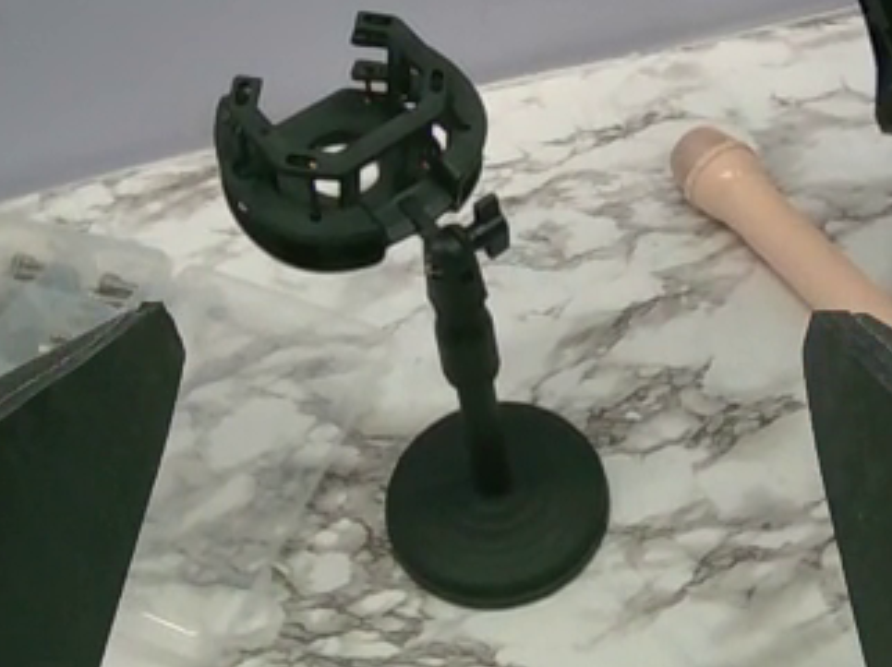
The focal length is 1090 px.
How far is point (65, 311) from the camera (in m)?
0.634
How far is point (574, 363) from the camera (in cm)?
59.8
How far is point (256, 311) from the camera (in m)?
0.642
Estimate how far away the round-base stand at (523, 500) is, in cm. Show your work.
True size ≈ 10.8 cm
Endpoints: (390, 530), (609, 482)
Size in the image = √((609 − 390)² + (530 − 482)²) = 224 px
Depth = focal length × true size / size in the image = 1090 × 10.8 / 224 = 52.6 cm
